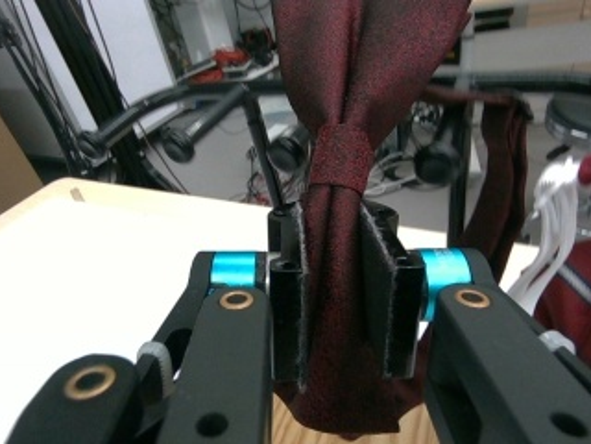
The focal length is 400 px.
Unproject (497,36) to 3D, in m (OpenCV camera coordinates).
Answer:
(0.726, -0.667, 1.445)

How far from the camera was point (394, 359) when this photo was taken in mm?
85

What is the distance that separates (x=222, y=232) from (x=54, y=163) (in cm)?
194.7

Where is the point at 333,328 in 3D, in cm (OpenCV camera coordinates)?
(0.9, 2.5, 9.6)

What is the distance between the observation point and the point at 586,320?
0.497 feet

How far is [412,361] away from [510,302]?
0.080ft

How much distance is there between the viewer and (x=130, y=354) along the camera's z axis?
0.308 metres

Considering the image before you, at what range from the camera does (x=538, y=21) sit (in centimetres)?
139.8

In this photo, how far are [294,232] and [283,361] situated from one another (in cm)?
2.9

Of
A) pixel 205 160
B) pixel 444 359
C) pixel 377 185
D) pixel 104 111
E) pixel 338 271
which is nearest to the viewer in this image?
pixel 444 359

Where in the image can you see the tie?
(344,147)

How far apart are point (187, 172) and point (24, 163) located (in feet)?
2.239

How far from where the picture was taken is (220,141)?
6.931ft

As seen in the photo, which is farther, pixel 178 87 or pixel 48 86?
pixel 48 86

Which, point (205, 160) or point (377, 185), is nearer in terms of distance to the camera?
point (377, 185)

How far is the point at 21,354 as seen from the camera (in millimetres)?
328

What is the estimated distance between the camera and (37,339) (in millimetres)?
339

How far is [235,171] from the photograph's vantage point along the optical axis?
1826 mm
